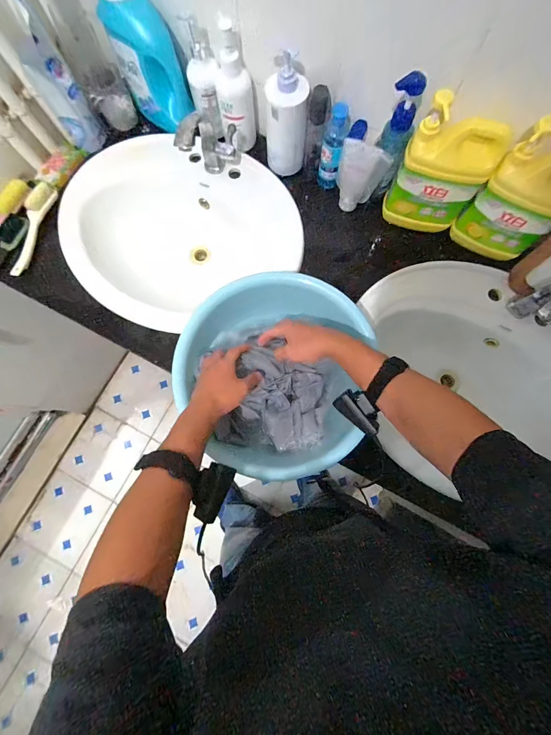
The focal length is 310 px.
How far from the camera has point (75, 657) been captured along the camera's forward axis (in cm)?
24.0

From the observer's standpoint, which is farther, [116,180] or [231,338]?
[116,180]

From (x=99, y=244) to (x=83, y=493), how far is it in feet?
3.574

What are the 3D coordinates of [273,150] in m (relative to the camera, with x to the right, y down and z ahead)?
(-0.004, -0.465, 0.674)

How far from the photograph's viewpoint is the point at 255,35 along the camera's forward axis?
22.63 inches

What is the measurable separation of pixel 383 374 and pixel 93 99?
32.94 inches

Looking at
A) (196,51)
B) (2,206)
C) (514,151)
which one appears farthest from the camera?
(2,206)

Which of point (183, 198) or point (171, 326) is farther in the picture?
point (183, 198)

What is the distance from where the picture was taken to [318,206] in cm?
75.8

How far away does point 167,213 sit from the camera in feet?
2.548

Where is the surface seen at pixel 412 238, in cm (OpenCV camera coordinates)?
(31.0, -29.4, 71.5)

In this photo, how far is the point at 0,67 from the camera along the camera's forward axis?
0.590 meters

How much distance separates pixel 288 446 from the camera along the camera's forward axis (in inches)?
21.43

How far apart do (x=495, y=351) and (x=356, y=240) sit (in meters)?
0.405

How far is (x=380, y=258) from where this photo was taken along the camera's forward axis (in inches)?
30.89

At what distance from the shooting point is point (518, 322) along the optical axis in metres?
0.619

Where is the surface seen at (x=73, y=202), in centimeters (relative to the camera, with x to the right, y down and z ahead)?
(-44.2, -36.0, 68.8)

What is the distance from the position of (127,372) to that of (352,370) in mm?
1203

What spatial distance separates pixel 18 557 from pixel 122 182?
4.834ft

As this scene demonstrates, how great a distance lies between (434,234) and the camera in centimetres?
68.5

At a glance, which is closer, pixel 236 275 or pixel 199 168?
pixel 199 168

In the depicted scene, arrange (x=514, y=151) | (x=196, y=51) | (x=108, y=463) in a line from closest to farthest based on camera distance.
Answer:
(x=514, y=151), (x=196, y=51), (x=108, y=463)

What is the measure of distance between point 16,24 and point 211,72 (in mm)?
352
